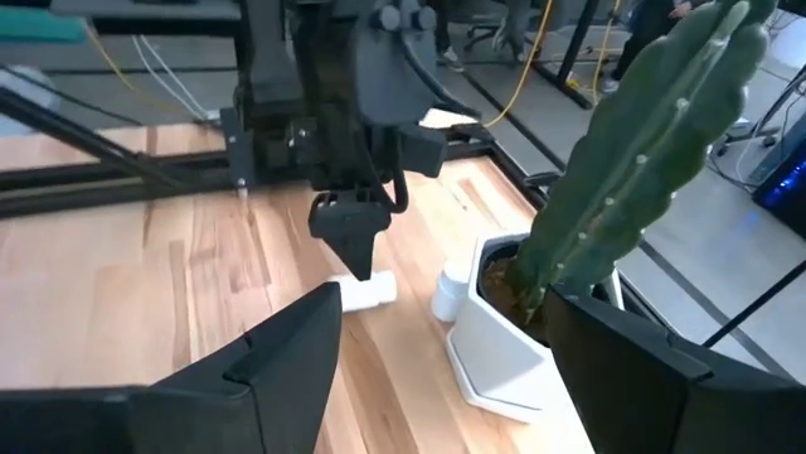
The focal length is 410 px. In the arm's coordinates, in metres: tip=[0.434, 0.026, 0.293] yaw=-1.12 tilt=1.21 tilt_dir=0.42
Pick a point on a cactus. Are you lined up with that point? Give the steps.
Cactus: pixel (675, 105)
Spot straight below the gripper: below the picture
Offset right in the picture: about 0.129 m
Offset up in the picture: about 0.133 m
Picture right, in the arm's axes = (cos(yaw), sin(yaw)) = (cos(-1.12), sin(-1.12)) = (0.436, -0.900)
Picture up, in the arm's axes = (-sin(yaw), cos(yaw)) = (0.900, 0.436)
Move = offset right * picture right + offset up * picture up = 0.129 * (0.436, -0.900) + 0.133 * (0.900, 0.436) = (0.176, -0.058) m
New position = tip + move = (0.434, 0.026) + (0.176, -0.058) = (0.610, -0.032) m
Distance to move = sqrt(0.176^2 + (-0.058)^2) = 0.185 m
Lined up (within 0.02 m)? 0.185 >= 0.02, so no
